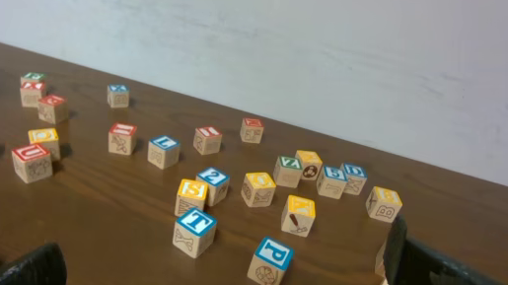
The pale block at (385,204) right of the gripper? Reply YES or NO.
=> YES
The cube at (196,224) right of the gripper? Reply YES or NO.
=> NO
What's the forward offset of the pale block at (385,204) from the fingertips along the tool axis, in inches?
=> The pale block at (385,204): 10.6 inches.
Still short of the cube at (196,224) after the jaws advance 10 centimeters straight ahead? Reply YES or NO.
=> YES
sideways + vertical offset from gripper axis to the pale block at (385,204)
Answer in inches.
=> It's 8.0 inches to the right and 6.1 inches down in the gripper's frame.
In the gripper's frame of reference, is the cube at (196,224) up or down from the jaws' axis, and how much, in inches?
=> The up/down move of the end effector in its own frame that lines it up with the cube at (196,224) is 4.5 inches down.
